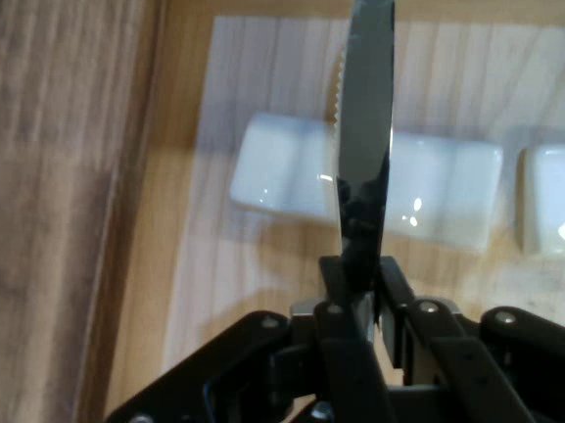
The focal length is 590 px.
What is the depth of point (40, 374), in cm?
17.9
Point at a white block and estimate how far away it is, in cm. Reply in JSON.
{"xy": [543, 167], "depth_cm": 22.8}
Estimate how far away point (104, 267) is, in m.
0.18
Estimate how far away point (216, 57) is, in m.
0.29
